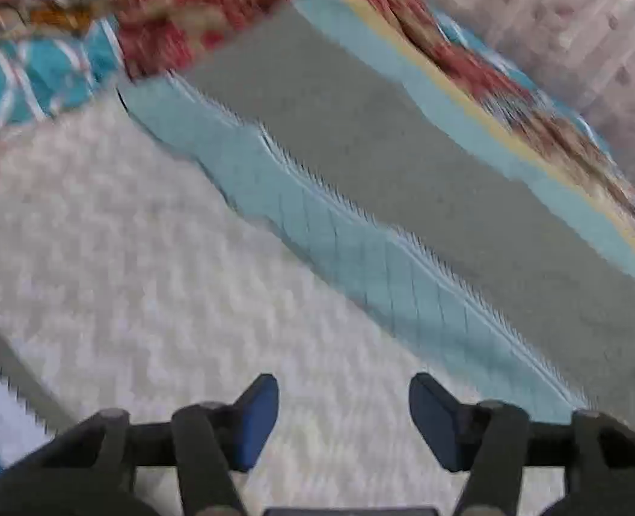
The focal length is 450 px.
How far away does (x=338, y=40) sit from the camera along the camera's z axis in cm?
60.7

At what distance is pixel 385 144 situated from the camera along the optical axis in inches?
21.22

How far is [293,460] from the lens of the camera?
0.946ft

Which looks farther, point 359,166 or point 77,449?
point 359,166

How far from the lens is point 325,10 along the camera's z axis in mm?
618

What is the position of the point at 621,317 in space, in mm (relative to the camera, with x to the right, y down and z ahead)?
(400, 75, 491)

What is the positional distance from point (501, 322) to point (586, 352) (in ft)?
0.437

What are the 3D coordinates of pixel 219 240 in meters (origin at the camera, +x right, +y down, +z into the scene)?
(-0.091, -0.017, 0.414)

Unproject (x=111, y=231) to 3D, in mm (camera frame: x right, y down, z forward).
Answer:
(-182, -25, 368)

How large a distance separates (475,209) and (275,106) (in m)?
0.274

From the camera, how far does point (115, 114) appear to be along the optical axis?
0.467 metres

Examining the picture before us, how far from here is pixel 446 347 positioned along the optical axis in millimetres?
431

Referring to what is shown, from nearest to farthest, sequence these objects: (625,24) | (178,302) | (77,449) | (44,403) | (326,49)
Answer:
(77,449) < (44,403) < (178,302) < (326,49) < (625,24)

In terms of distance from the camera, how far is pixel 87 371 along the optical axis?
0.890 feet

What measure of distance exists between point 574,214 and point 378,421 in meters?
0.441

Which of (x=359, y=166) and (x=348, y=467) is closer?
(x=348, y=467)

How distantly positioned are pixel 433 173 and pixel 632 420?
406mm

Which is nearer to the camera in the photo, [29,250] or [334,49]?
[29,250]

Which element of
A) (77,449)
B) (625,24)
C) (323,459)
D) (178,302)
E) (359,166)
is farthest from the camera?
(625,24)

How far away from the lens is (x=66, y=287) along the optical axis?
308mm

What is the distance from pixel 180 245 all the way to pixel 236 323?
92mm

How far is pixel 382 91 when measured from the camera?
58.7 cm

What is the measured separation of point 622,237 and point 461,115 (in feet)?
1.025
